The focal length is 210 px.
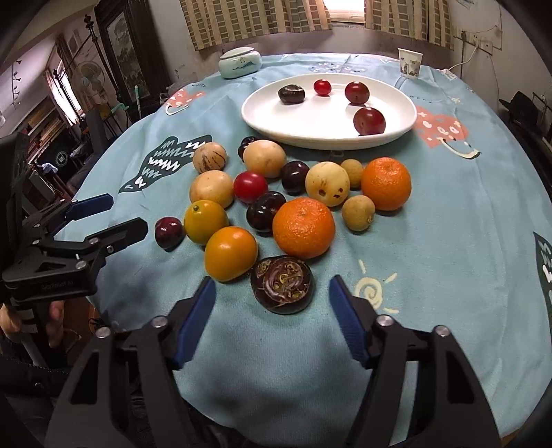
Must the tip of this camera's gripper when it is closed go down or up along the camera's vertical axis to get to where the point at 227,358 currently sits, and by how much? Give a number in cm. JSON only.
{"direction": "down", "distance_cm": 5.3}

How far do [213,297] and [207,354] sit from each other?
0.053 metres

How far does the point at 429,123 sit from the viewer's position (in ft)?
0.784

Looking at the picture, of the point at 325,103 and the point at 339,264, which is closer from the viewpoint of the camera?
the point at 339,264

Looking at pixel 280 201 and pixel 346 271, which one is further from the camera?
pixel 280 201

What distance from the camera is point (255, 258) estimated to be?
0.152 m

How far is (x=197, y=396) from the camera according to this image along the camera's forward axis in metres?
0.103

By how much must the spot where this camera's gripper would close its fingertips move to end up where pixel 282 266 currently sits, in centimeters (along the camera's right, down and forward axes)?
(0.5, -0.9, 0.9)

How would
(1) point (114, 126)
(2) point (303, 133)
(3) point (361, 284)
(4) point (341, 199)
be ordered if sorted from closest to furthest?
(3) point (361, 284)
(4) point (341, 199)
(2) point (303, 133)
(1) point (114, 126)

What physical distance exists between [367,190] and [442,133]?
0.218 meters

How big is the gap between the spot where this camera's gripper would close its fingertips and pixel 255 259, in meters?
0.030

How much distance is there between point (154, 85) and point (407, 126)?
1.814 meters

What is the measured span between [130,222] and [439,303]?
23.5cm

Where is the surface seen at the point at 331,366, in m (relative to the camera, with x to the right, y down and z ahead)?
(0.036, 0.088, 0.107)

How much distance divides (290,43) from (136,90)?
126.3 cm

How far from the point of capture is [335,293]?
0.101m

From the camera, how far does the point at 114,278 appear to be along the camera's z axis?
0.550 ft

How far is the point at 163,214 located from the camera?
22.1 cm

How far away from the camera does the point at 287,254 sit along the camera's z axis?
0.530ft

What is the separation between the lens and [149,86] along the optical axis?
1.192 m

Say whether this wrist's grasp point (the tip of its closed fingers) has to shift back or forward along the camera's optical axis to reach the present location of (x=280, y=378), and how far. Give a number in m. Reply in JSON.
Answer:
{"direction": "back", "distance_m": 0.022}

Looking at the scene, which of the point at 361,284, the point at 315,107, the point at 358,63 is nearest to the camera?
the point at 361,284

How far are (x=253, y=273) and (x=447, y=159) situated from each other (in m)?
0.267

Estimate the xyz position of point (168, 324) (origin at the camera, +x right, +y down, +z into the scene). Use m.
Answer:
(-0.041, 0.039, 0.070)

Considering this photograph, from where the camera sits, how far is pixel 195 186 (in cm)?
19.2

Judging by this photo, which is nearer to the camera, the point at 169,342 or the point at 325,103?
the point at 169,342

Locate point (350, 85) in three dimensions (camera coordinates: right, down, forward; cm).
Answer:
(12.0, -21.8, 26.3)
